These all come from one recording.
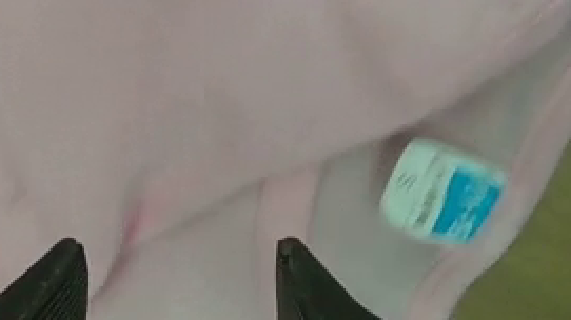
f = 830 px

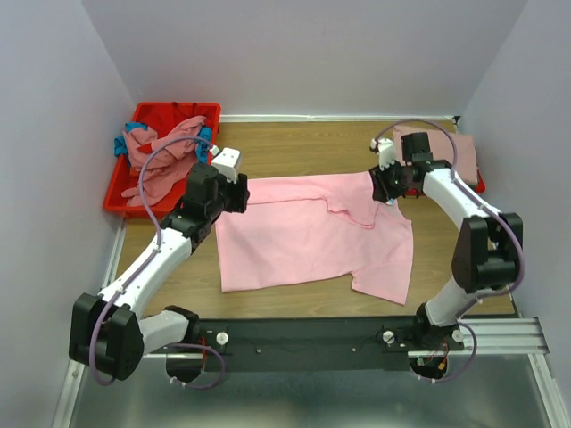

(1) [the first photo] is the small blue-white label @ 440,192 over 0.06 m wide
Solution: no
